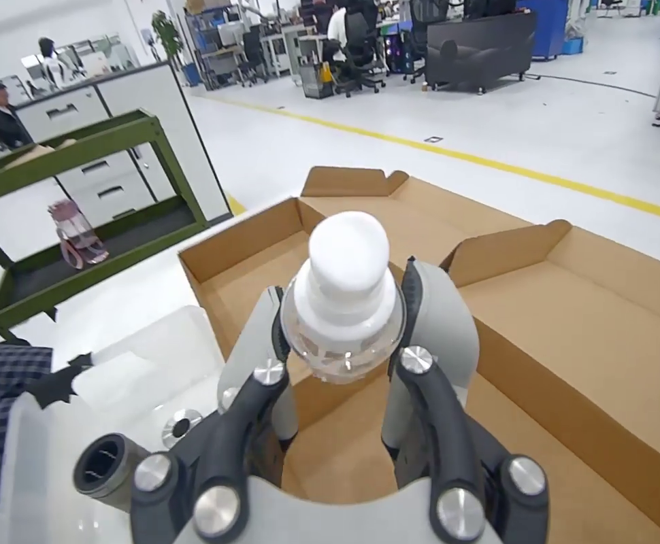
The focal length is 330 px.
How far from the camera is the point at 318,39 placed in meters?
4.251

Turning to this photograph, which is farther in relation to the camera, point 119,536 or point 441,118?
point 441,118

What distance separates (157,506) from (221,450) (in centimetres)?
1.5

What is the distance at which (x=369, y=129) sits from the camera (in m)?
2.984

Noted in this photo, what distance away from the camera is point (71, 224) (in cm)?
107.0

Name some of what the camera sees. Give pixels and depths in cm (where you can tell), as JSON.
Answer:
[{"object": "clear plastic bin", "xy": [132, 357]}, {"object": "metal sleeve", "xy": [103, 465], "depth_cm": 29.1}, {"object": "green rack", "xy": [64, 213], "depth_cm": 105.3}, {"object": "small metal disc", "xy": [182, 426]}]

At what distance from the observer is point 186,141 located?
1.846 metres

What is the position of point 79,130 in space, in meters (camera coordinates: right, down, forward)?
(-0.811, -0.456, 1.078)

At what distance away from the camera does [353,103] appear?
12.507 feet

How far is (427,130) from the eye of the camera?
8.758 ft

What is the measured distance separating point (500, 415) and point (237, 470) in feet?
0.976

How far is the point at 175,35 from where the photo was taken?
5680mm

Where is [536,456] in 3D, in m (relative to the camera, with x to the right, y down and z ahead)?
(0.174, 0.157, 0.252)

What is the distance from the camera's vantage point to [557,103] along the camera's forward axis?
8.840 ft

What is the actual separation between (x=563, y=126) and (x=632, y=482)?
2.866 meters

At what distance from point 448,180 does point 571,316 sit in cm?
178.9

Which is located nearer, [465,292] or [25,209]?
[465,292]

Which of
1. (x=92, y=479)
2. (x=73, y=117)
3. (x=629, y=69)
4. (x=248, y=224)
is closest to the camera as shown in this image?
(x=92, y=479)
